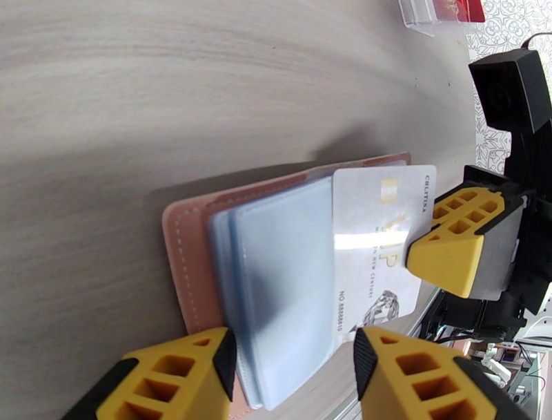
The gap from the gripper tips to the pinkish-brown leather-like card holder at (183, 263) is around 4.6 centimeters.
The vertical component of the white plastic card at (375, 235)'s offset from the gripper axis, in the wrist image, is 1.5 centimeters up.
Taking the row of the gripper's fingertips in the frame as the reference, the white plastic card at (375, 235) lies above it.
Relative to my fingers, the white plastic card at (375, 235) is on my right.
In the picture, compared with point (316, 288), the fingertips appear lower.
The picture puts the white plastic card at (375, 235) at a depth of 12.4 centimeters.
